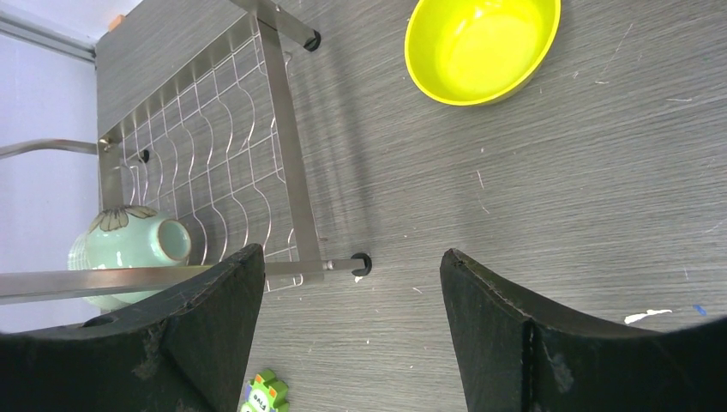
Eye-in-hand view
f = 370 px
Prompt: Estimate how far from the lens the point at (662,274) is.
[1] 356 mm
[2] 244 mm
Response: [2]

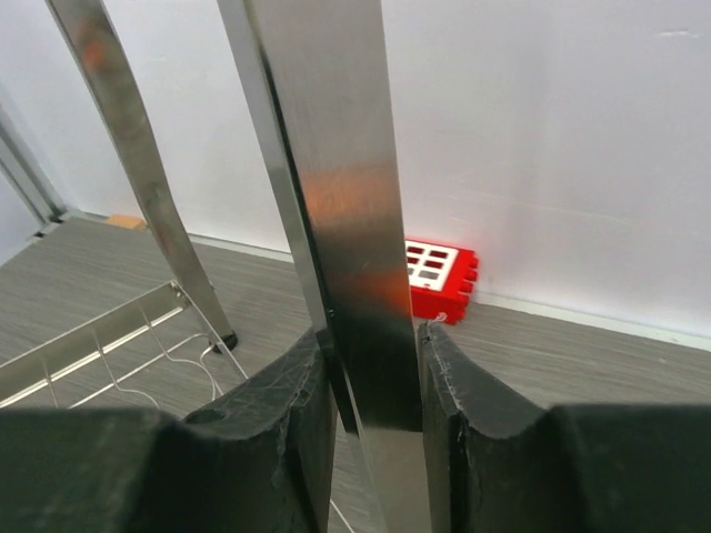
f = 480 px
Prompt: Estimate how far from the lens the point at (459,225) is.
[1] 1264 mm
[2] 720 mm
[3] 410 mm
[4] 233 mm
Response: [3]

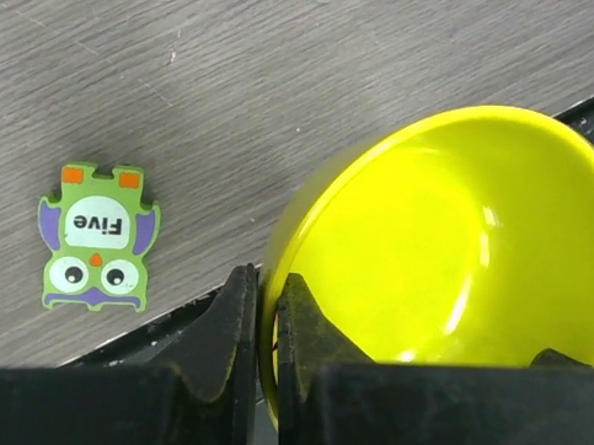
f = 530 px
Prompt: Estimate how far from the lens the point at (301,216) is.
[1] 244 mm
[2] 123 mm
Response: [2]

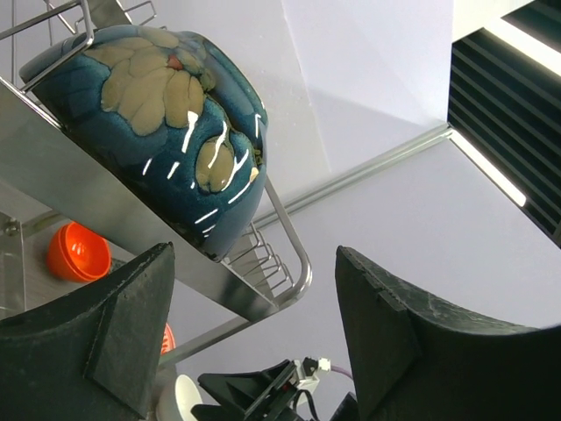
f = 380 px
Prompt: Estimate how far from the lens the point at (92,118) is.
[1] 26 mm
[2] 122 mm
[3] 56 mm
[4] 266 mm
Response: [2]

